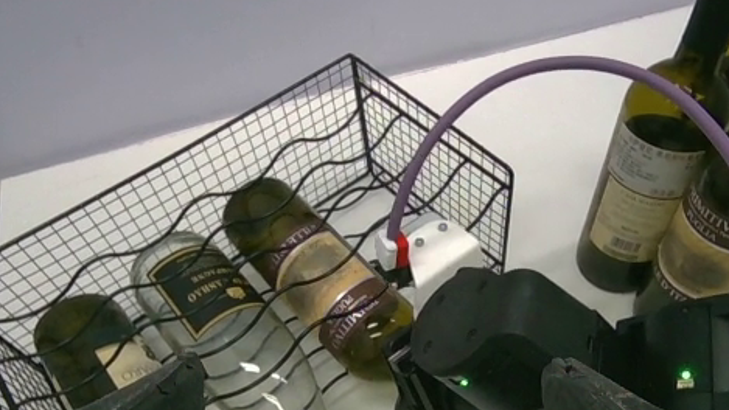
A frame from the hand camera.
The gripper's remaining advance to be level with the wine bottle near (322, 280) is 23.5 cm.
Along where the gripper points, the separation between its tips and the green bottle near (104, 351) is 17.9 cm.
